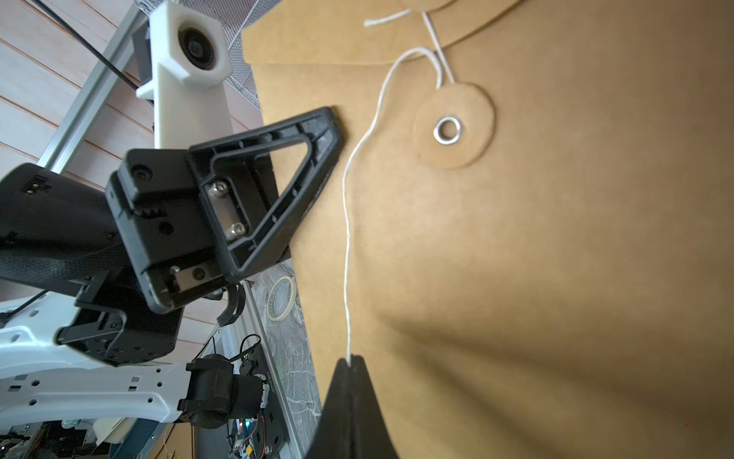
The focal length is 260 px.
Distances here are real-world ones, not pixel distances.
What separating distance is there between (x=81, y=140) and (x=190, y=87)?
49.2 centimetres

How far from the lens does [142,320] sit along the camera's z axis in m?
0.184

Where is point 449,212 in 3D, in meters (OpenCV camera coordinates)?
(0.031, -0.004, 0.082)

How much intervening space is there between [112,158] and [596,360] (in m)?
0.689

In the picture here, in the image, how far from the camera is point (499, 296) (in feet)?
0.259

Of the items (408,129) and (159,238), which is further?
(159,238)

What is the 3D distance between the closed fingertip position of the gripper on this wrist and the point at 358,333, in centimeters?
2.2

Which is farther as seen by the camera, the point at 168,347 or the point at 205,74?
the point at 168,347

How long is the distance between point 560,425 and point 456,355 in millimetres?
32

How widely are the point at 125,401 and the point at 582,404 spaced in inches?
17.77

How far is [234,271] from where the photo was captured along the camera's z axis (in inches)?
4.71

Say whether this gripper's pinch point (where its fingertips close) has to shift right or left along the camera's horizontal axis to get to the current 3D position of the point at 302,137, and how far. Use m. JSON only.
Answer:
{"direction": "left", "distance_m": 0.020}

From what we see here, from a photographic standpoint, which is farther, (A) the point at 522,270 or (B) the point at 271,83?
(B) the point at 271,83

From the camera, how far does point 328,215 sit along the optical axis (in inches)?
4.37

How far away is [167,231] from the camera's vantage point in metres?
0.114

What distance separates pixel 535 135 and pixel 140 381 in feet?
1.523

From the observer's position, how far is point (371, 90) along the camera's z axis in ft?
0.292

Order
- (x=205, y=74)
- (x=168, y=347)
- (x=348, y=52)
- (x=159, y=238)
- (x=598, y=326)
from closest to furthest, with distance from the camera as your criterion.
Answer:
(x=598, y=326)
(x=348, y=52)
(x=159, y=238)
(x=205, y=74)
(x=168, y=347)

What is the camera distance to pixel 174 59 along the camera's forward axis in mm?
126

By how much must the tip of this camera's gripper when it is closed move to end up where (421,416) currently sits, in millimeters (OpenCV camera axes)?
(28, 22, 10)

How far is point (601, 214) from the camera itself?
61 mm

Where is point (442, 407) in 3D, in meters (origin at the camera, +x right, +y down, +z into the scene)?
(0.035, 0.065, 0.099)

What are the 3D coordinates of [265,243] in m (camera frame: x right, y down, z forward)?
(-0.038, 0.007, 0.114)

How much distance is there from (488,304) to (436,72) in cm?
6.8

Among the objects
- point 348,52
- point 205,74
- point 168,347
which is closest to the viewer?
point 348,52

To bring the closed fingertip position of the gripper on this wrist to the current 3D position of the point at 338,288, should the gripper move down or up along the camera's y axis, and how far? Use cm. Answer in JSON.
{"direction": "up", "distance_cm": 2.4}

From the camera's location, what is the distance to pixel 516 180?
69mm
